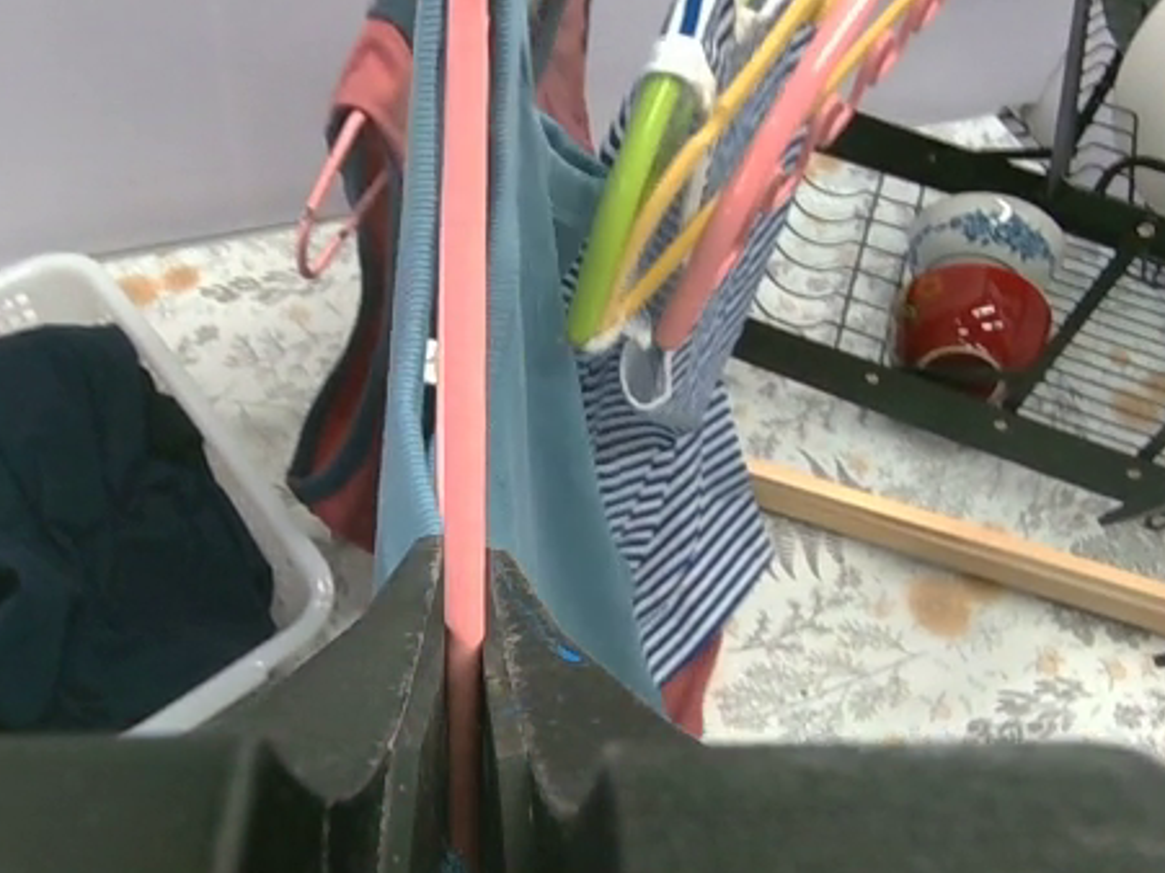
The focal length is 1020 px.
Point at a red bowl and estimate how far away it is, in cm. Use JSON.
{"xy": [975, 318], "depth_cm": 71.9}
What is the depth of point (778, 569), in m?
0.71
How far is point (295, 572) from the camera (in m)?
0.57
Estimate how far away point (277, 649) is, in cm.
54.0
